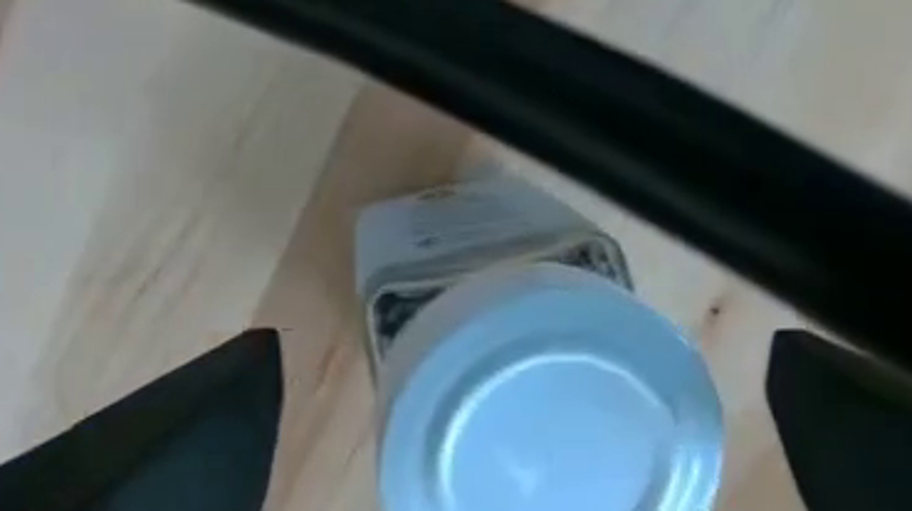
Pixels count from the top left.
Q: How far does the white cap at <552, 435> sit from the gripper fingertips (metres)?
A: 0.014 m
